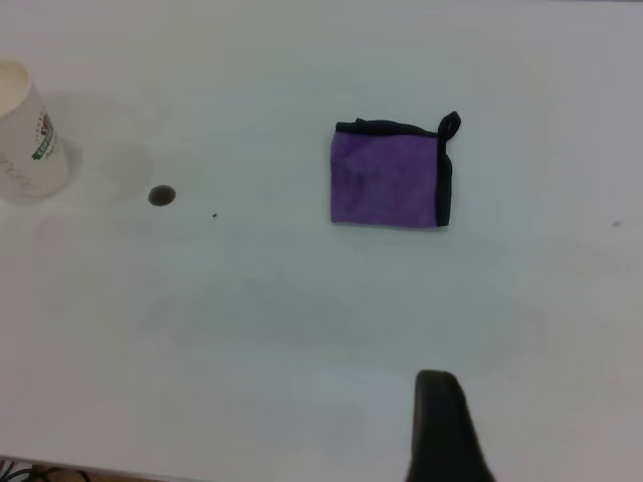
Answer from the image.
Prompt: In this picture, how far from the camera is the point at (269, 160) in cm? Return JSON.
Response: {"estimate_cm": 61.8}

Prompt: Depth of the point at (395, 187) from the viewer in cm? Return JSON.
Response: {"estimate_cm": 58.2}

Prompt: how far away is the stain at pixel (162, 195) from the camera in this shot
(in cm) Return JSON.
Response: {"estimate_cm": 60.5}

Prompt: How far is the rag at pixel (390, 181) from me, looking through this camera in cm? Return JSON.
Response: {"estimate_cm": 58.6}

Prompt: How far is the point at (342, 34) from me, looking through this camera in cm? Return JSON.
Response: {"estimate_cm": 71.0}

